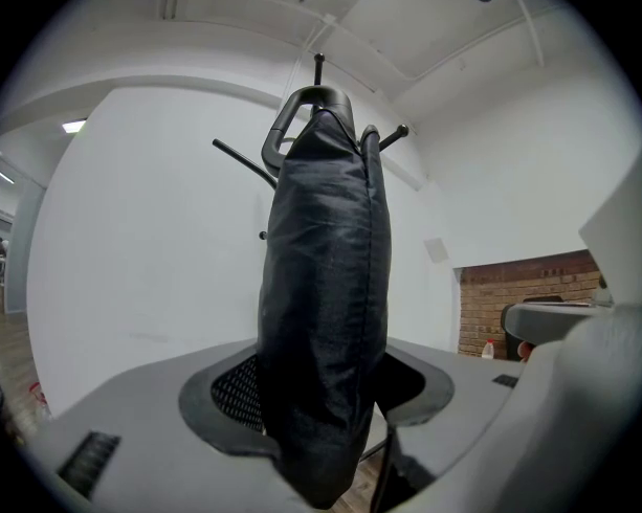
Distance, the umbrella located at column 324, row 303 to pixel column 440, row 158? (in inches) ~80.3 in
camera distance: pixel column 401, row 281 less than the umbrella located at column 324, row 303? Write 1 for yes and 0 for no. 0
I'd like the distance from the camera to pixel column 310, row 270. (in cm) ~6.3 cm
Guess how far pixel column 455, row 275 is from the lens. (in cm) ~114.7 cm
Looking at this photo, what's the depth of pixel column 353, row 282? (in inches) ~2.5 in
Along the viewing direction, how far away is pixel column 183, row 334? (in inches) ~15.0 in
